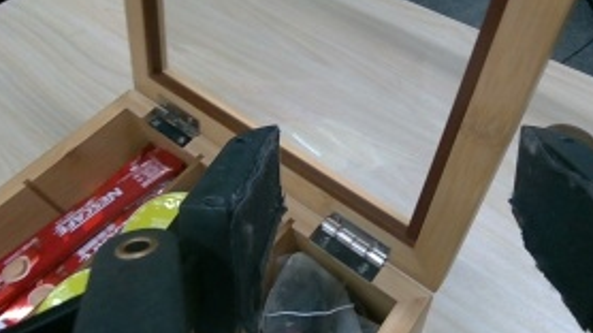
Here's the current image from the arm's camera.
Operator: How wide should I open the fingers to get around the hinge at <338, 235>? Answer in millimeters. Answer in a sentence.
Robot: From the image, the width of the hinge at <338, 235> is estimated at 17mm.
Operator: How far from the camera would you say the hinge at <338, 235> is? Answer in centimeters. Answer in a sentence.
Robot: The z-distance from the camera to the hinge at <338, 235> is 23.6cm.
